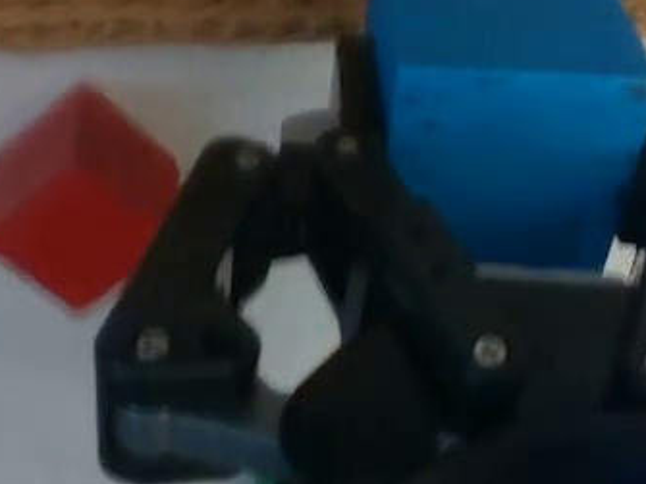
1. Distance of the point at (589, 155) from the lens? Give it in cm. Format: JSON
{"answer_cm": 19.5}
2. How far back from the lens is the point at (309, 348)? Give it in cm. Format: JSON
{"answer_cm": 50.7}
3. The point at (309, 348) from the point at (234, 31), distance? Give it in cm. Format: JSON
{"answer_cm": 20.5}
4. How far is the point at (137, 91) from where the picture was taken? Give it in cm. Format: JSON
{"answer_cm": 42.4}
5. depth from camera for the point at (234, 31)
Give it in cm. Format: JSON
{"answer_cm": 33.2}
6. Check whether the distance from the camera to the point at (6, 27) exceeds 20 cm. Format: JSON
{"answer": true}
